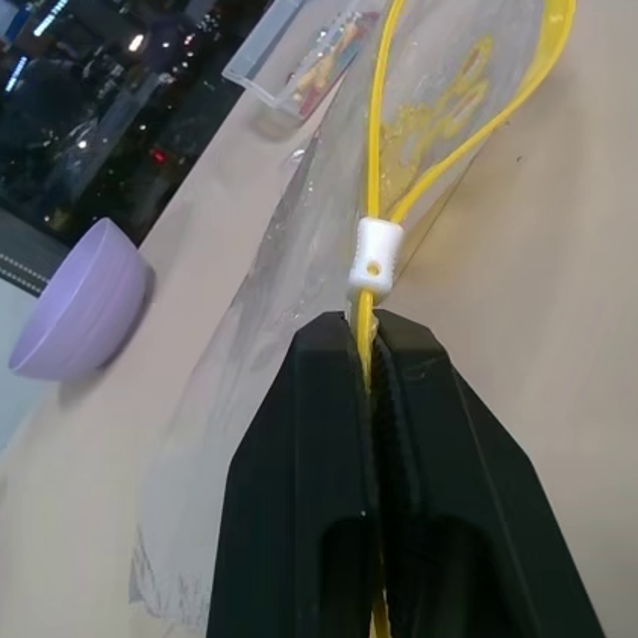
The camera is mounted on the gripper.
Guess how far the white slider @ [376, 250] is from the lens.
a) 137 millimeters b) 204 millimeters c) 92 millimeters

c)

